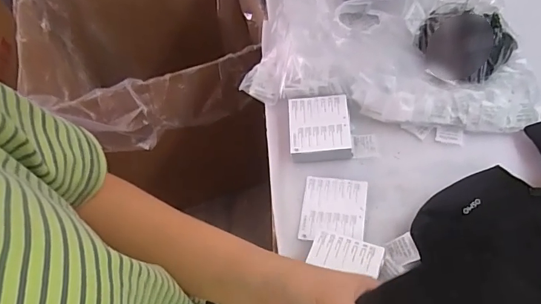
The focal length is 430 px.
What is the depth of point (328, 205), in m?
0.604
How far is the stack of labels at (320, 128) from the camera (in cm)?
65.6
